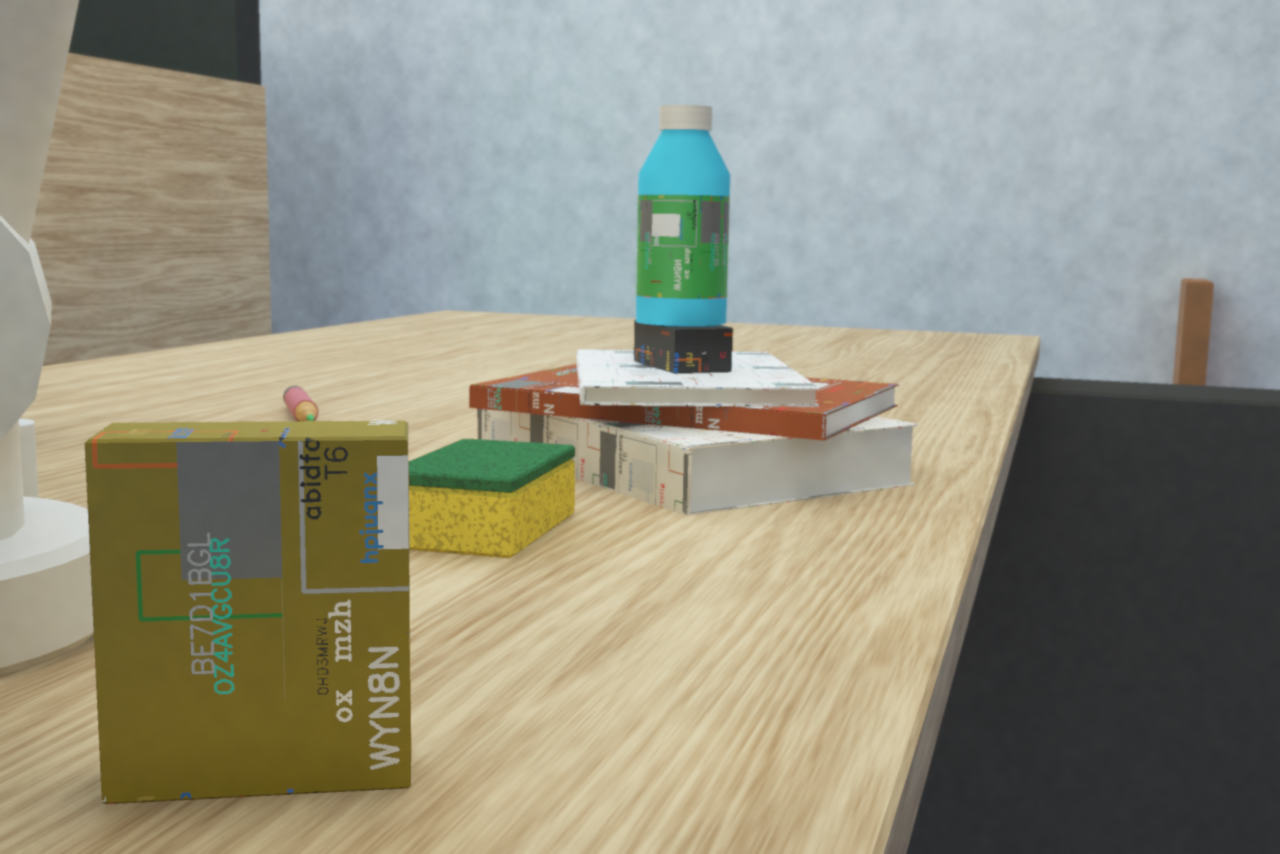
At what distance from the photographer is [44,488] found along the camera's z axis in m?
0.68

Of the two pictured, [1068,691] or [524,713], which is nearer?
[524,713]

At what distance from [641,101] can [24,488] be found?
2.49 metres

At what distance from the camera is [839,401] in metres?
0.71

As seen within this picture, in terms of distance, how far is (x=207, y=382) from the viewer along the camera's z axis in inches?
43.36

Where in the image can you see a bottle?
(683, 223)

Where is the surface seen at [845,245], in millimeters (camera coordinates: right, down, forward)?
(437, -386, 2826)

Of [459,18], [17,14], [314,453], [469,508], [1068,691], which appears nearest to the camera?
[314,453]

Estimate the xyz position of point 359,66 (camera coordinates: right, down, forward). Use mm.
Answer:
(-673, -866, 3192)

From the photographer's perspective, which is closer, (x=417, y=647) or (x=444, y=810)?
(x=444, y=810)

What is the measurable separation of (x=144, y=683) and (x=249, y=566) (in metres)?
0.04

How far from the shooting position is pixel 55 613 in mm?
420

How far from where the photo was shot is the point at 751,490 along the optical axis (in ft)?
2.19

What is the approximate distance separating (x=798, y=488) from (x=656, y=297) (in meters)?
0.14

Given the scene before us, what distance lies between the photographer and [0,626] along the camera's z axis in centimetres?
40.3

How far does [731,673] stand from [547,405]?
1.080 feet

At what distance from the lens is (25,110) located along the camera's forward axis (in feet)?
1.36

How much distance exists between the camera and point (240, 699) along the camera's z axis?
32.3 cm
